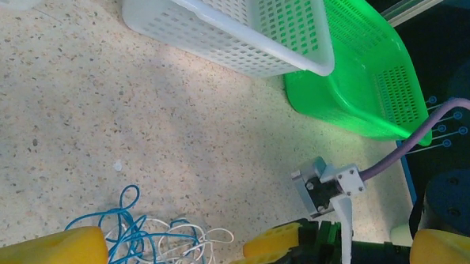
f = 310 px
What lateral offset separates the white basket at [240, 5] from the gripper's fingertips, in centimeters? Left 2.9 centimeters.
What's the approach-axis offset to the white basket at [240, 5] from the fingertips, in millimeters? ~425 millimeters.
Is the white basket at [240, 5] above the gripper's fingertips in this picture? Yes.
